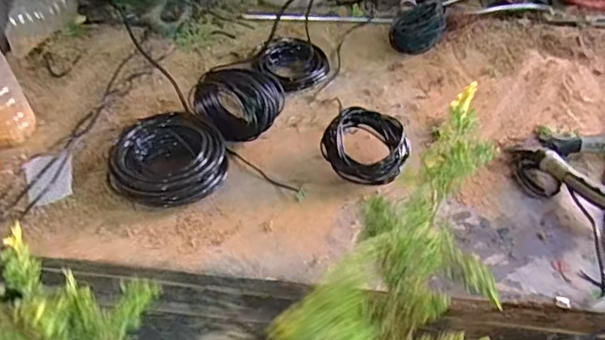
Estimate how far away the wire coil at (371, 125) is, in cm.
50.2
